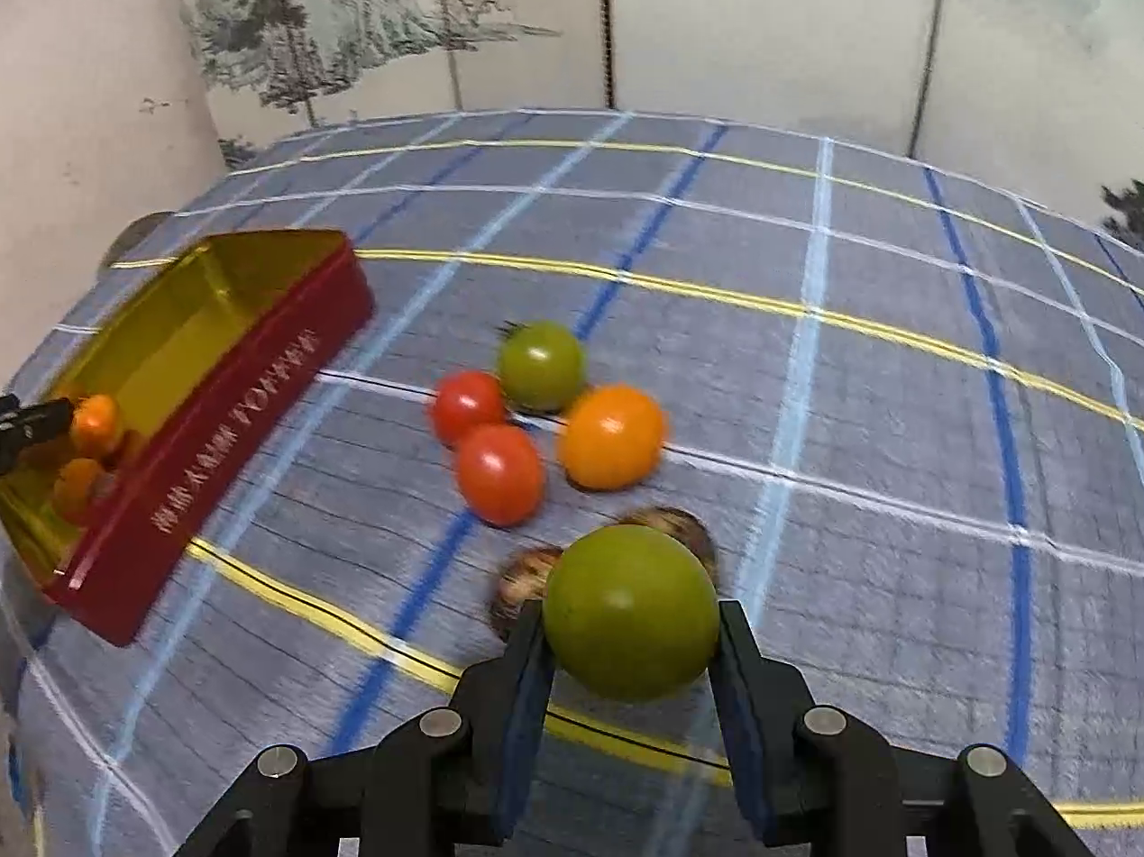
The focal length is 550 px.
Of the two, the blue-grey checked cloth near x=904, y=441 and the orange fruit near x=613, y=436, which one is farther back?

the blue-grey checked cloth

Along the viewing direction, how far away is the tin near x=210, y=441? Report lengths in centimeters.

about 19.2 centimeters

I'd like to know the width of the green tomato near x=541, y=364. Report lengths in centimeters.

about 3.7 centimeters

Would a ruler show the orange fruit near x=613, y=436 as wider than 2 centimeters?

yep

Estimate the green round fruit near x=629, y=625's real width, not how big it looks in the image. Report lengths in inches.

about 1.3 inches

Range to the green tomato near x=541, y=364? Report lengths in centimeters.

about 20.6 centimeters

